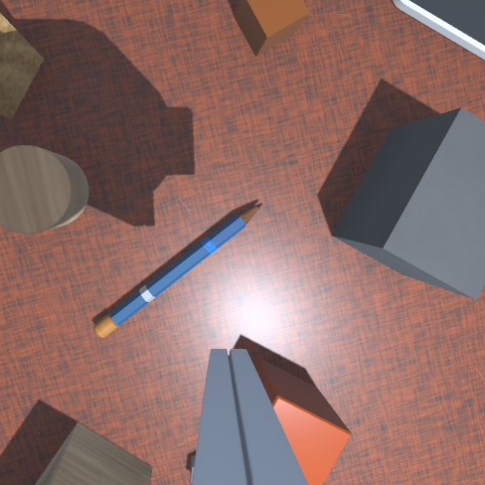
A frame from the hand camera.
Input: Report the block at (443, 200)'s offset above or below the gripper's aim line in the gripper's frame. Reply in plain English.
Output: Just 4.3 centimeters up.
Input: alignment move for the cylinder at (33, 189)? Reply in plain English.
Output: Roughly 8.7 centimeters left and 4.7 centimeters up.
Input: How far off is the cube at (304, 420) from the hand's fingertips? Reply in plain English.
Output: Estimated at 9.4 centimeters.
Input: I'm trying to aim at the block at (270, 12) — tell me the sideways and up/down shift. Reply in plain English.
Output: That's 2.7 centimeters right and 13.3 centimeters up.
